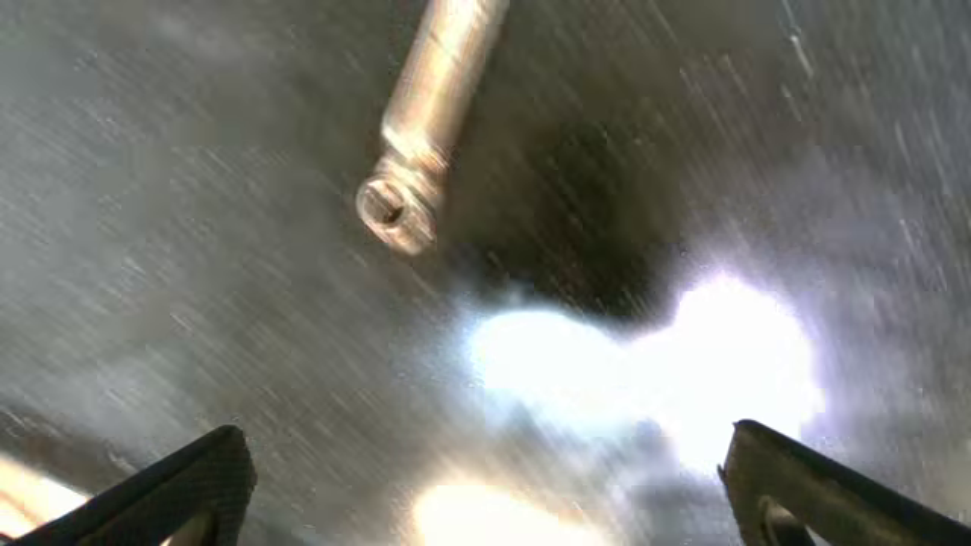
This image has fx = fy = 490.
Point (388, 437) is 0.0 cm above the tabletop.
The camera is 16.8 cm above the tabletop.
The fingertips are 8.5 cm off the tabletop.
